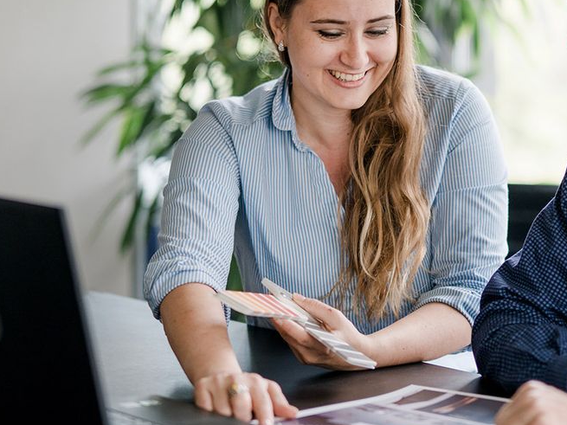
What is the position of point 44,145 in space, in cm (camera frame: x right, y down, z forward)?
(-73, -21, 443)

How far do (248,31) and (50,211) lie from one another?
8.39 ft

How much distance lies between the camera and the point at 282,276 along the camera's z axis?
2260mm

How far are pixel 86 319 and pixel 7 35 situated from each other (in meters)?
3.23

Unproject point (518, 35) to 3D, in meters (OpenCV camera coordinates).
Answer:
(0.63, -0.47, 3.75)

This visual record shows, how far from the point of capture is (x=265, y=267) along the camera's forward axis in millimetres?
2278

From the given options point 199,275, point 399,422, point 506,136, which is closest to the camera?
point 399,422

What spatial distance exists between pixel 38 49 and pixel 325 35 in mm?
2336

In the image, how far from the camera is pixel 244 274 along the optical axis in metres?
2.37

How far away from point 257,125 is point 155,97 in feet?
5.83

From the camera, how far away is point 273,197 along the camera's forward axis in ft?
7.38

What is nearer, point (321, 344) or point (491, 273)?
point (321, 344)

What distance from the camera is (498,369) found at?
1772mm

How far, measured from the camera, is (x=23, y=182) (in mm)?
4414

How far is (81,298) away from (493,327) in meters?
0.77

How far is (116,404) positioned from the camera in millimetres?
1636

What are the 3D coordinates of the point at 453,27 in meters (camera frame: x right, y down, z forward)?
(0.44, -0.48, 3.63)

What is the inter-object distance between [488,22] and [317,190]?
1.67 meters

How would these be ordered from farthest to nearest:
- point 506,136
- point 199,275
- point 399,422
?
point 506,136
point 199,275
point 399,422

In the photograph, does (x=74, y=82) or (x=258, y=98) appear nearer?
(x=258, y=98)

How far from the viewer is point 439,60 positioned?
396 centimetres

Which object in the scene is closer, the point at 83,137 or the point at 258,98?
the point at 258,98

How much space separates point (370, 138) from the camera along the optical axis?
2.26 metres
